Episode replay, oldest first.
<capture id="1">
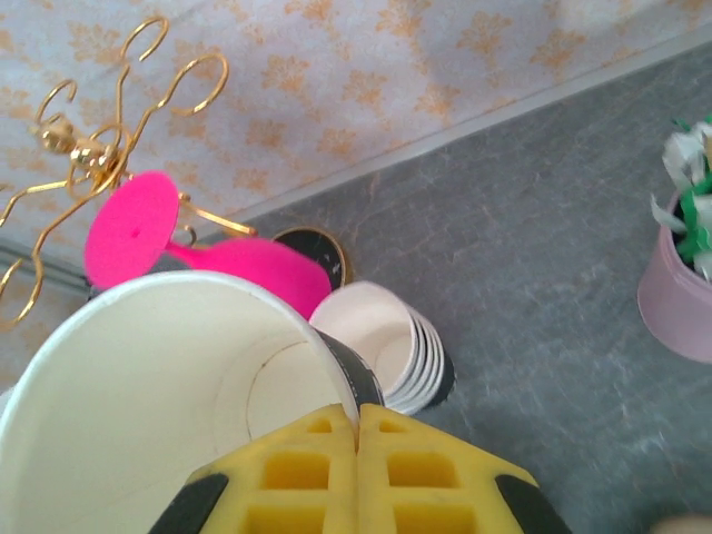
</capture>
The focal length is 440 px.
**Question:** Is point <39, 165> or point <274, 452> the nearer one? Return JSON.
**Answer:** {"result": "point <274, 452>"}

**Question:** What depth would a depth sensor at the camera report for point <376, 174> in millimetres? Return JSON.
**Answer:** {"result_mm": 587}

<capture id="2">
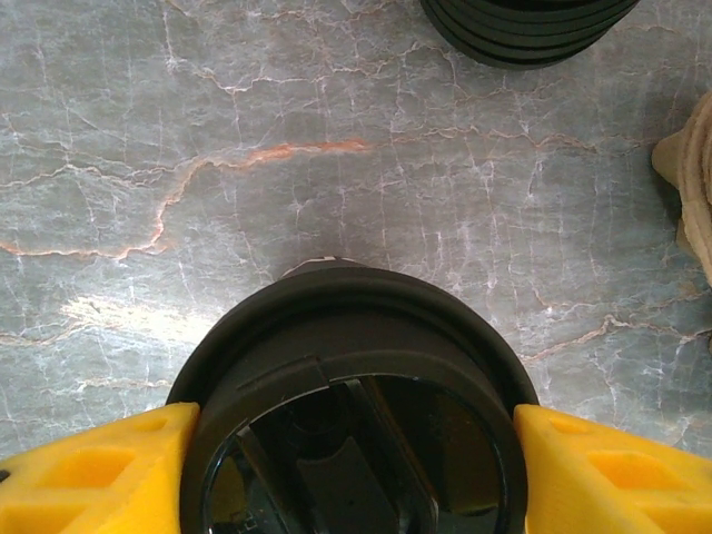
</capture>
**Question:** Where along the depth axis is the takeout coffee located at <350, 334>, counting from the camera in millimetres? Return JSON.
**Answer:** {"result_mm": 84}

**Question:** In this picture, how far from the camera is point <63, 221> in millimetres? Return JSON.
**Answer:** {"result_mm": 187}

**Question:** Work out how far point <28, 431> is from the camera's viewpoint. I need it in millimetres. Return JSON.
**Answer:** {"result_mm": 202}

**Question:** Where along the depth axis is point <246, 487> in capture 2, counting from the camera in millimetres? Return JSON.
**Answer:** {"result_mm": 83}

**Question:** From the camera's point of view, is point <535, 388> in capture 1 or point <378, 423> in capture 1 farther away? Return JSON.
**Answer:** {"result": "point <535, 388> in capture 1"}

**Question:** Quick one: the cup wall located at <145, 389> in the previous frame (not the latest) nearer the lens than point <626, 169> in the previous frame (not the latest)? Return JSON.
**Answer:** {"result": true}

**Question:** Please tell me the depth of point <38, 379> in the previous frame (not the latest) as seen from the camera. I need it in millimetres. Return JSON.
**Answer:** {"result_mm": 96}

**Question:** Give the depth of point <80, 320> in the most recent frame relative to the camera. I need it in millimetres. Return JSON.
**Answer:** {"result_mm": 196}

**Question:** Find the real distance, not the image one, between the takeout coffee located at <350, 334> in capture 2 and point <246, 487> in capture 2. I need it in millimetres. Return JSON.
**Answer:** {"result_mm": 36}

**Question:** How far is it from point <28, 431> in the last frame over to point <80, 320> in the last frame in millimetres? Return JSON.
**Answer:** {"result_mm": 60}

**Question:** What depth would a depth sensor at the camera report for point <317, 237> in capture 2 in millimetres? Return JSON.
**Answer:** {"result_mm": 201}

